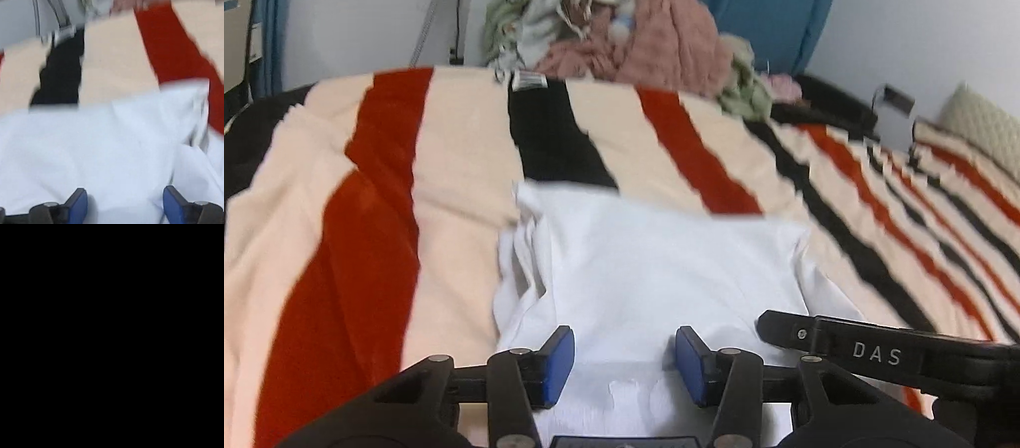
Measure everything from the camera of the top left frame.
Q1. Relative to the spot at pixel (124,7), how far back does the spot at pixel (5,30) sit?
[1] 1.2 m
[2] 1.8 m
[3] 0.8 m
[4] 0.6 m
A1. 4

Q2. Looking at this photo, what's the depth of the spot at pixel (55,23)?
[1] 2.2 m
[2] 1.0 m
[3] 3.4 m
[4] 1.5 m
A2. 4

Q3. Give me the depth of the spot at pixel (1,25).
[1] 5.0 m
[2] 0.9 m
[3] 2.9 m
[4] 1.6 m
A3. 4

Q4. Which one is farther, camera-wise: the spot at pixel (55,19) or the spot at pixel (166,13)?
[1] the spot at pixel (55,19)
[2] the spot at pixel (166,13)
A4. 1

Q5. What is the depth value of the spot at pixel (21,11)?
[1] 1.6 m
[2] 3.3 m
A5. 1

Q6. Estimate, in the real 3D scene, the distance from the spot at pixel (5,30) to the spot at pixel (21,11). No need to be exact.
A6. 0.2 m.

